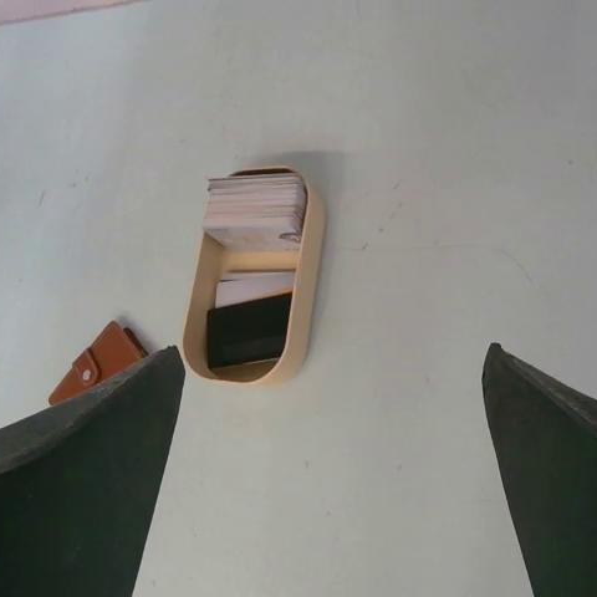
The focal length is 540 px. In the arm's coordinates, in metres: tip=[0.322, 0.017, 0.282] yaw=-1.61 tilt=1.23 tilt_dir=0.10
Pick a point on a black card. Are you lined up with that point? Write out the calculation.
Black card: pixel (248, 331)
Going straight down, the gripper lands at: (468, 428)
Offset right in the picture ≈ -0.175 m
Offset up in the picture ≈ 0.084 m
Picture right, in the arm's axes = (cos(yaw), sin(yaw)) = (cos(-1.61), sin(-1.61)) = (-0.039, -0.999)
Picture up, in the arm's axes = (-sin(yaw), cos(yaw)) = (0.999, -0.039)
Move = offset right × picture right + offset up × picture up = -0.175 × (-0.039, -0.999) + 0.084 × (0.999, -0.039) = (0.091, 0.172) m
Target = tip + move = (0.322, 0.017) + (0.091, 0.172) = (0.413, 0.189) m
Distance to move = √(0.091² + 0.172²) = 0.195 m
Lined up (within 0.02 m)? 0.195 ≥ 0.02, so no
